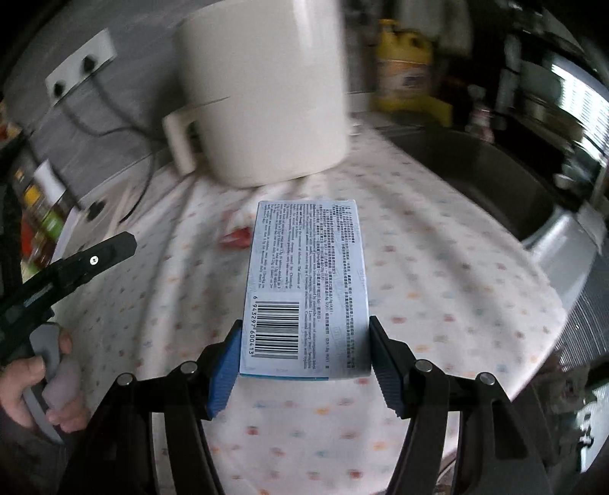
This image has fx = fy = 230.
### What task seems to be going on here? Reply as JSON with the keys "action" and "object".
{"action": "gripping", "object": "printed box"}

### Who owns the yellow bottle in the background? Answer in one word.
Unknown

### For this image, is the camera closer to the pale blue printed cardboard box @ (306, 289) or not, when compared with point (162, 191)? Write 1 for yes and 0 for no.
1

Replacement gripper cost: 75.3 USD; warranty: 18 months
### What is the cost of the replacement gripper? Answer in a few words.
75.3 USD

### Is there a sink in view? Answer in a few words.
Yes, there is.

